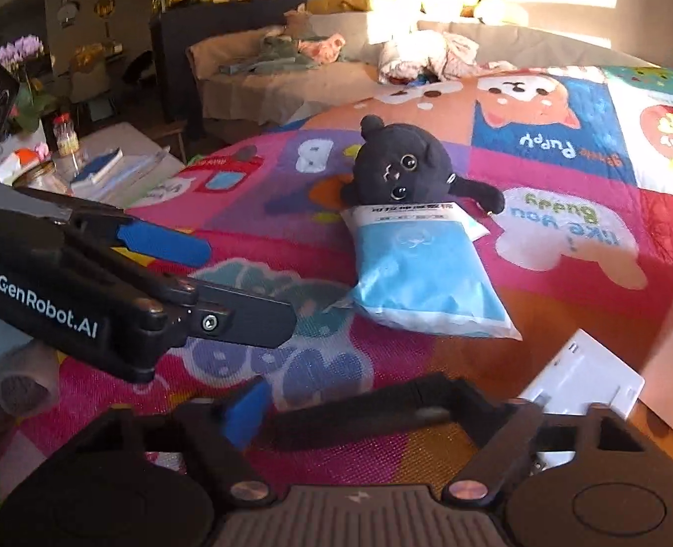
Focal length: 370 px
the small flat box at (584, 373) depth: 13.9 centimetres
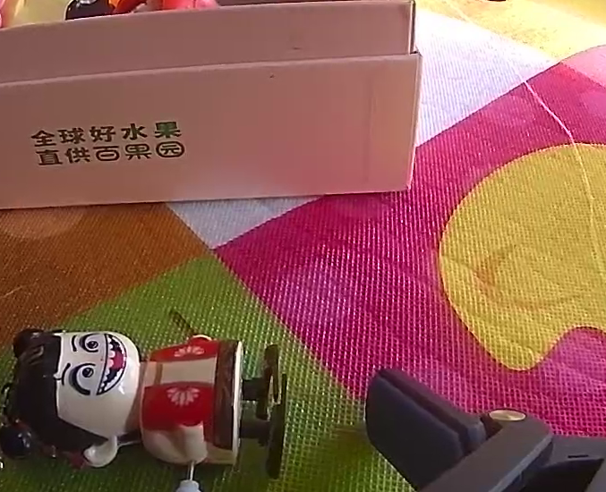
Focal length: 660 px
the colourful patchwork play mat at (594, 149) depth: 24.4 centimetres
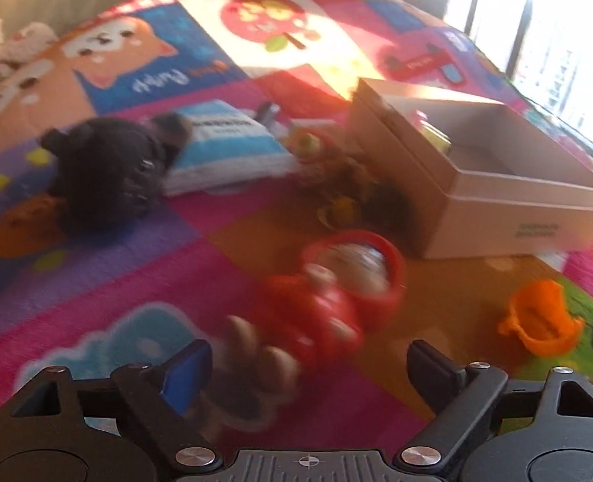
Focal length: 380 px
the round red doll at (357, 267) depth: 15.6 centimetres
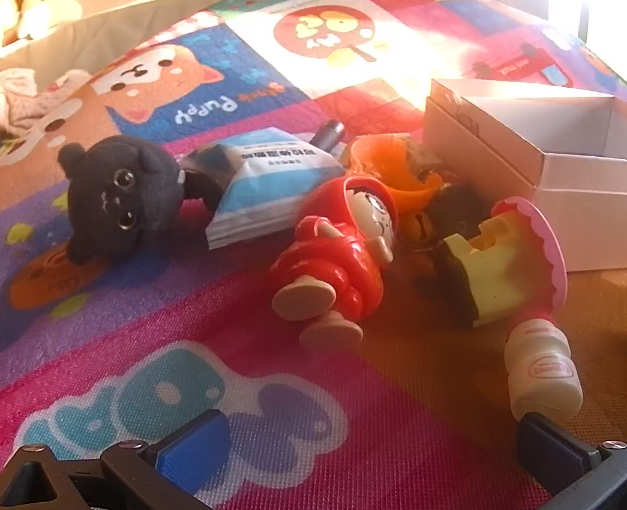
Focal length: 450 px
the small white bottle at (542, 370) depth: 13.1 centimetres
